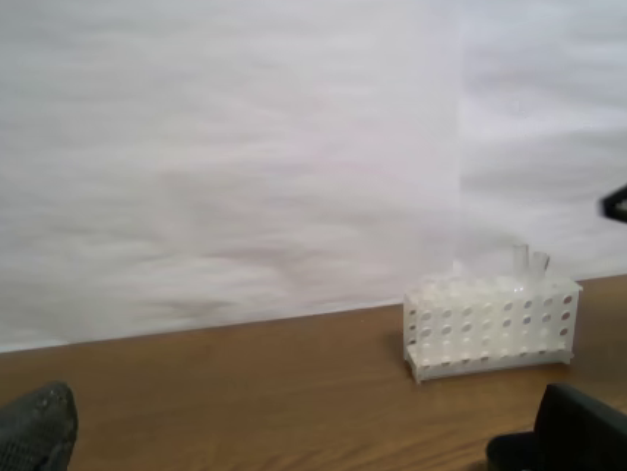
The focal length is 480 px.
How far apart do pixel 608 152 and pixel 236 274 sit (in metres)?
0.55

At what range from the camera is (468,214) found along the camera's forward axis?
0.67m

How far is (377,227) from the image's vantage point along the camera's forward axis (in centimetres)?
65.0

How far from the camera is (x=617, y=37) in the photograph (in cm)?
61.6

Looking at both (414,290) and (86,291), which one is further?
(86,291)

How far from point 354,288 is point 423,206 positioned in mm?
149

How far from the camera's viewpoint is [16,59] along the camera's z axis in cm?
52.3

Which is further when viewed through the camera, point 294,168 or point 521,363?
point 294,168

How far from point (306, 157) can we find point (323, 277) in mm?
169

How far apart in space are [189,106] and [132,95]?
2.61 inches

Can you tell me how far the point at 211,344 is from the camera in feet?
2.05

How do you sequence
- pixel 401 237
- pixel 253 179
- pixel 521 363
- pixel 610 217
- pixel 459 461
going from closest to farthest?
1. pixel 610 217
2. pixel 459 461
3. pixel 521 363
4. pixel 253 179
5. pixel 401 237

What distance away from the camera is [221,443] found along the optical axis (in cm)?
45.0

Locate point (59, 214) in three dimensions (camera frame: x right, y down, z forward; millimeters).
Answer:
(-318, -26, 582)

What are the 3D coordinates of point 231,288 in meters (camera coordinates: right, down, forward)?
(-0.112, 0.073, 0.648)

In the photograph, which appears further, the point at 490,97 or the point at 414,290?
the point at 490,97

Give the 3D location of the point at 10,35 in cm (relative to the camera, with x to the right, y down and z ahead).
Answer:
(-33.7, -22.2, 51.5)

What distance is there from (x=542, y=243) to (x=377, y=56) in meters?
0.37

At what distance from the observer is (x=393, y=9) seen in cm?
56.5

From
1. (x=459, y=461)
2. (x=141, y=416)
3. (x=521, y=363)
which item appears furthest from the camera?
(x=521, y=363)

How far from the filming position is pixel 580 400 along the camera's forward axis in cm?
8.4

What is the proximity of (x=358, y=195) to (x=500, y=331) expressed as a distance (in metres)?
0.24

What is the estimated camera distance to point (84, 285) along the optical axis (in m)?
0.62
